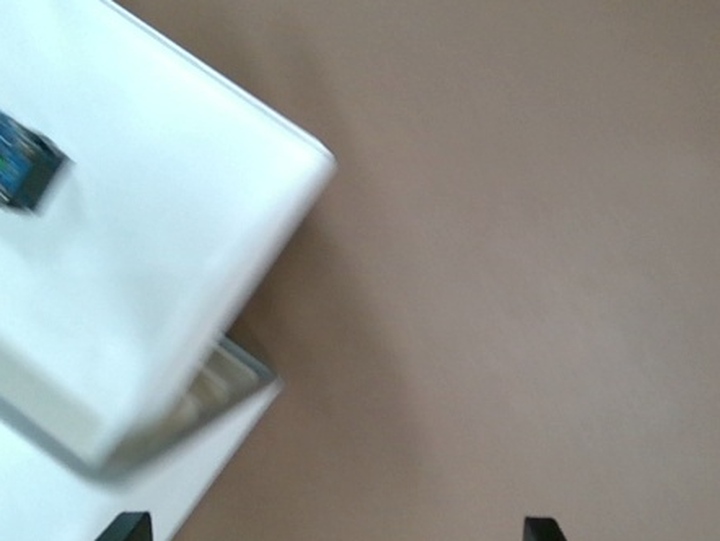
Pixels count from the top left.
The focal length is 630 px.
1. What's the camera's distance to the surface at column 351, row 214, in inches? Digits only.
19.9
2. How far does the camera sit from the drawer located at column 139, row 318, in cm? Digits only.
31.2
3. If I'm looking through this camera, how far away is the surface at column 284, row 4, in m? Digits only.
0.514
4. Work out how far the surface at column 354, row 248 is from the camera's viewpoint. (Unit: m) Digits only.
0.504
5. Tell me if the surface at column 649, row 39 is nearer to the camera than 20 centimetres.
no
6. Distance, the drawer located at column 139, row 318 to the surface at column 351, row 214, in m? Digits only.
0.228
